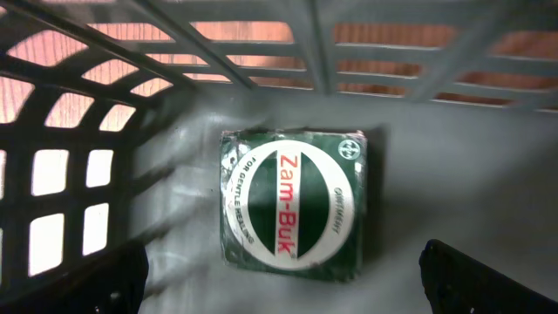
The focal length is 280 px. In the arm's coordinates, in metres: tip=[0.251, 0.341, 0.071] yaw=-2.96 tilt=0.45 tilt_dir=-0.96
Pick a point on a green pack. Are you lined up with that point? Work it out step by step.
Green pack: pixel (293, 173)
Going straight down, the gripper lands at: (293, 229)
Offset right in the picture: about 0.000 m
Offset up in the picture: about 0.025 m
Picture right, in the arm's axes = (cos(yaw), sin(yaw)) = (cos(-2.96), sin(-2.96)) = (-0.984, -0.181)
Picture up, in the arm's axes = (-sin(yaw), cos(yaw)) = (0.181, -0.984)
Move = offset right * picture right + offset up * picture up = 0.000 * (-0.984, -0.181) + 0.025 * (0.181, -0.984) = (0.005, -0.025) m
New position = tip + move = (0.251, 0.341) + (0.005, -0.025) = (0.256, 0.316) m
Length of the move = sqrt(0.005^2 + (-0.025)^2) = 0.025 m
Lined up (within 0.02 m)? 0.025 >= 0.02, so no
